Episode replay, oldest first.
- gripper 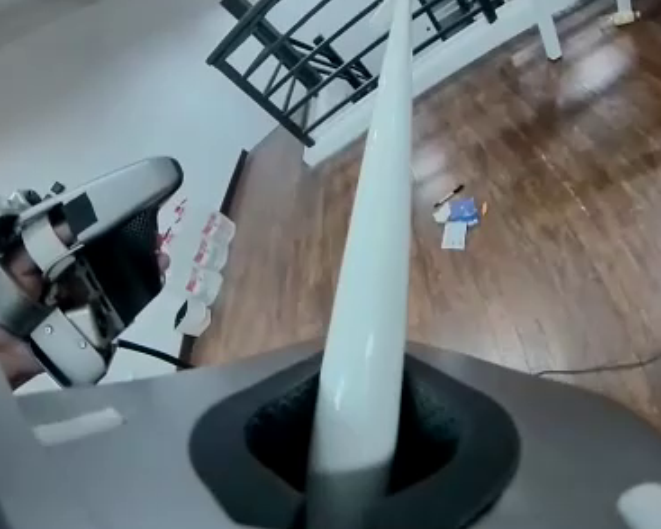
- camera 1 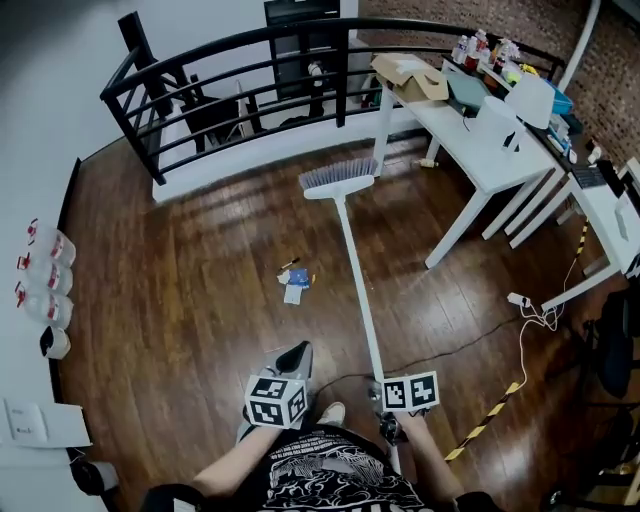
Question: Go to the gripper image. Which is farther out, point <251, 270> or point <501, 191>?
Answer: Checking point <251, 270> against point <501, 191>, the farther from the camera turns out to be point <251, 270>.

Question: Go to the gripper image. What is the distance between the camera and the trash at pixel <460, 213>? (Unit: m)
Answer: In camera coordinates, the trash at pixel <460, 213> has a depth of 0.94 meters.

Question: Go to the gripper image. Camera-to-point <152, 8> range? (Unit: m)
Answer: Seen from the camera, point <152, 8> lies at a depth of 2.38 meters.

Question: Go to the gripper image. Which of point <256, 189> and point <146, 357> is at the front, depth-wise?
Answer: Depth-wise, of point <256, 189> and point <146, 357>, the nearer is point <146, 357>.

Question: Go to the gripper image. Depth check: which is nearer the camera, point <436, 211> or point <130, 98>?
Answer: Comparing how far point <436, 211> and point <130, 98> are from the camera, the nearer is point <436, 211>.

